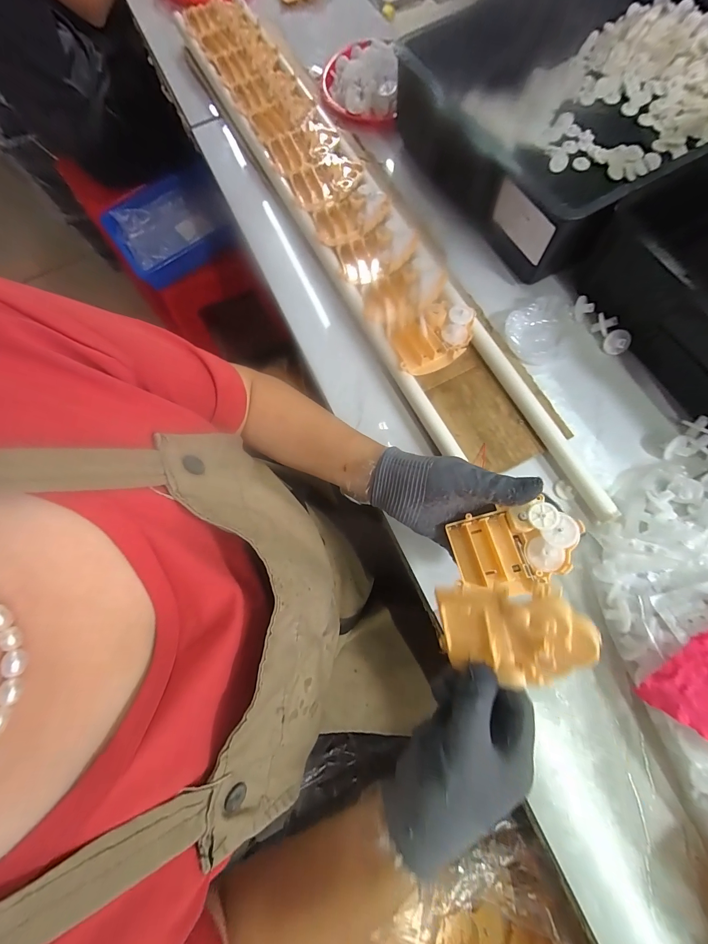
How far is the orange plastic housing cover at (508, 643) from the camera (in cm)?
22.5
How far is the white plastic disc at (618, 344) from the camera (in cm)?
40.1
